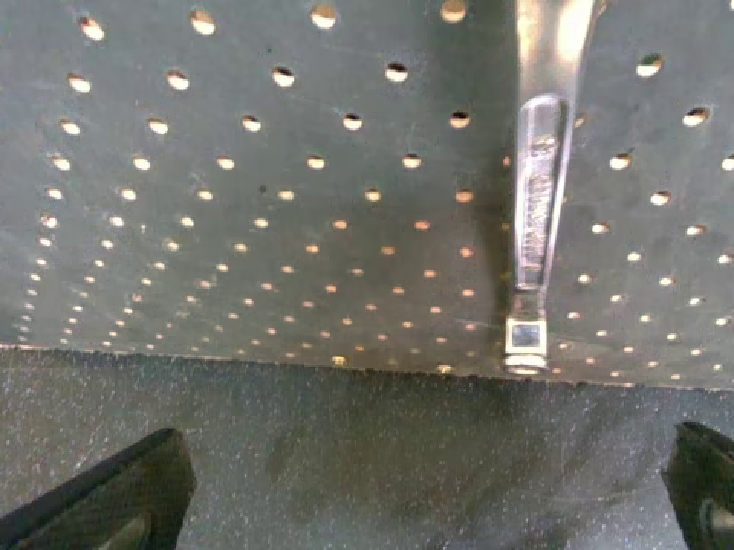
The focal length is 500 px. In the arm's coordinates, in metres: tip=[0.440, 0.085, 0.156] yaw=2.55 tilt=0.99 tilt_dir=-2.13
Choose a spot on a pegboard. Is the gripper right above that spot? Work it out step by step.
Pegboard: at (213, 199)
Going straight down, the gripper lands at: (447, 516)
Error right in the picture ≈ -0.068 m
Error up in the picture ≈ 0.077 m
Picture right, in the arm's axes = (cos(yaw), sin(yaw)) = (cos(2.55), sin(2.55)) = (-0.830, 0.558)
Picture up, in the arm's axes = (-sin(yaw), cos(yaw)) = (-0.558, -0.830)
Move = error right * picture right + error up * picture up = -0.068 * (-0.830, 0.558) + 0.077 * (-0.558, -0.830) = (0.013, -0.102) m
New position = tip + move = (0.440, 0.085) + (0.013, -0.102) = (0.453, -0.017) m
Distance to move = sqrt(0.013^2 + (-0.102)^2) = 0.103 m
Lined up (within 0.02 m)? 0.103 >= 0.02, so no
